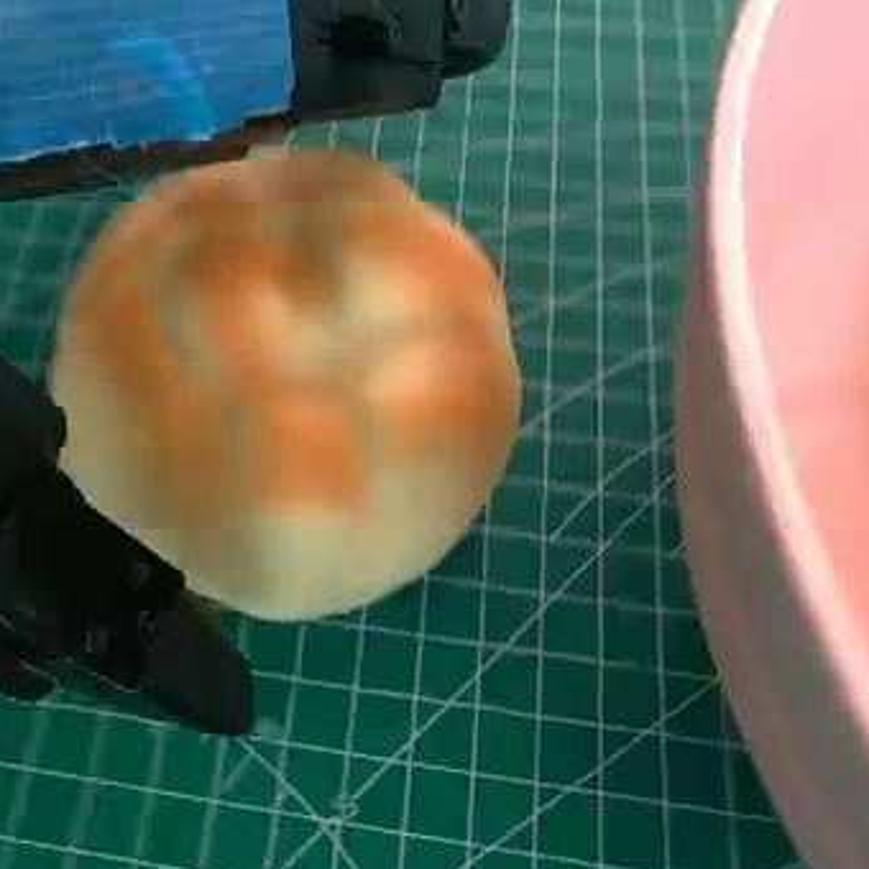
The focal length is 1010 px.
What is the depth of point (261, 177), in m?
0.160
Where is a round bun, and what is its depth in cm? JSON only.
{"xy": [287, 384], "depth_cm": 13.6}
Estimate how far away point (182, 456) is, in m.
0.138
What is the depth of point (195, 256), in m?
0.147
